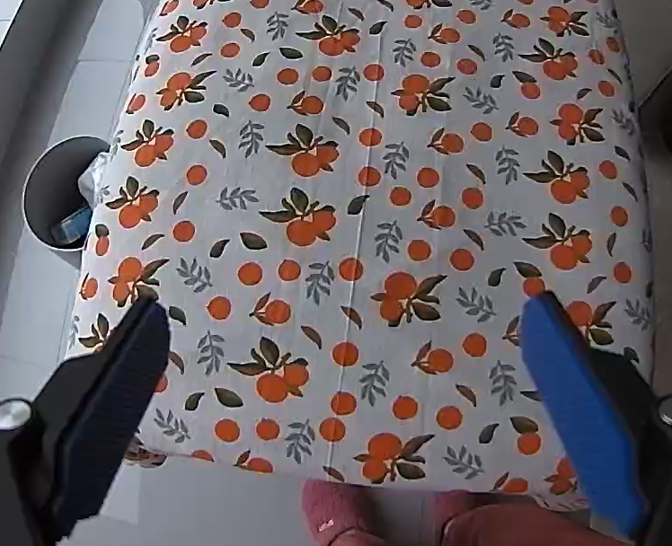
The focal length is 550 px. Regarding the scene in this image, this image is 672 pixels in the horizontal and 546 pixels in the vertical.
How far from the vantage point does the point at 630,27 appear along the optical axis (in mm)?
1028

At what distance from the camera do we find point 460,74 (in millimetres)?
528

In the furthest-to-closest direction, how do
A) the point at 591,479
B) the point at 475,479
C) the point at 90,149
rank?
the point at 90,149, the point at 475,479, the point at 591,479

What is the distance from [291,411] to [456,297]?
172 millimetres

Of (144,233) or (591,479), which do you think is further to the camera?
(144,233)

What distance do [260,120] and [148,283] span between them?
19.1 cm

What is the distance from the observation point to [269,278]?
0.482 metres

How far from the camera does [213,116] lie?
525mm

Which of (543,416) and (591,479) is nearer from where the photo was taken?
(591,479)

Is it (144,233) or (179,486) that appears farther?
(179,486)

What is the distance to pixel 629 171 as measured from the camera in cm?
50.2

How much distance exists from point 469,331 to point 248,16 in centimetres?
40.5

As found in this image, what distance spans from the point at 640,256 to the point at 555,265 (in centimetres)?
9.6

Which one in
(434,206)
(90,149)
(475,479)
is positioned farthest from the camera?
(90,149)

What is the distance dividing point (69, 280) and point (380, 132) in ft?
3.081

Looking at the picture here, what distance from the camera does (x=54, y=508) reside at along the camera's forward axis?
7.0 cm

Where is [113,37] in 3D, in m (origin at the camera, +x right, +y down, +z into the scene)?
(-0.625, -0.626, 1.332)

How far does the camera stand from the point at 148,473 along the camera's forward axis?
3.487ft

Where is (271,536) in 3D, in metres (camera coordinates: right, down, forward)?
(-0.128, 0.544, 1.030)

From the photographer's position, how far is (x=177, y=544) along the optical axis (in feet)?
3.375

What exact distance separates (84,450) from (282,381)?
15.16 inches

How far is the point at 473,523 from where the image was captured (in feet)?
2.522

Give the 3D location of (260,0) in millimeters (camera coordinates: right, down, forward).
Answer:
(-87, -303, 560)
